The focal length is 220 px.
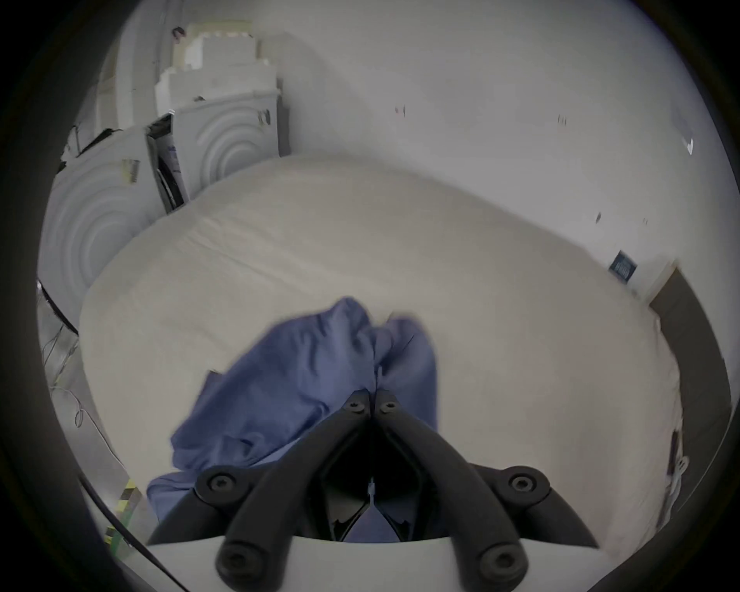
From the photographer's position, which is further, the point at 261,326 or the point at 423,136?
the point at 423,136

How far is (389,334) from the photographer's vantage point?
0.272 metres

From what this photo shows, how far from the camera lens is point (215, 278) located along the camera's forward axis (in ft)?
1.065

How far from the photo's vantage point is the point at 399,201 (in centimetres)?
59.9

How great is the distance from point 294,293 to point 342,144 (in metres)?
0.949

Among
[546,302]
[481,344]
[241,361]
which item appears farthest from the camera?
[546,302]

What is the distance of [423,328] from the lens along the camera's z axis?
1.029 feet

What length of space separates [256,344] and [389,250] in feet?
0.972

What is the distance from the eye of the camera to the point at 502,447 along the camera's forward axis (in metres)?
0.204

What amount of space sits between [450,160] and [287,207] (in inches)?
27.64

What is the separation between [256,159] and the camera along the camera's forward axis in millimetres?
827

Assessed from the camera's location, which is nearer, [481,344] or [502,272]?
[481,344]

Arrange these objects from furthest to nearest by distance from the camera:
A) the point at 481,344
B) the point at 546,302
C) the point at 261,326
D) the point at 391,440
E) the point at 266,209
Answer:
the point at 266,209 > the point at 546,302 > the point at 481,344 > the point at 261,326 > the point at 391,440

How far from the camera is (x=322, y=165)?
753 millimetres

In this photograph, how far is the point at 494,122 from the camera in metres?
0.585

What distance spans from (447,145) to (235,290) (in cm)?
91.9

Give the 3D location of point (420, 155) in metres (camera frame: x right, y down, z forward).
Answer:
(0.219, -0.610, 0.816)

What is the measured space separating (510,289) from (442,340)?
228 mm

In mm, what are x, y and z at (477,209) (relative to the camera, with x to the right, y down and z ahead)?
(382, -309, 686)

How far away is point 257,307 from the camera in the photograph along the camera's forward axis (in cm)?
30.0

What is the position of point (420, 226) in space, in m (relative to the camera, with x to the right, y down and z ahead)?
(0.123, -0.168, 0.509)

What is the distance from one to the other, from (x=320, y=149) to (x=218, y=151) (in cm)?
53.4

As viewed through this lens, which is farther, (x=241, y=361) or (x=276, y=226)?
(x=276, y=226)
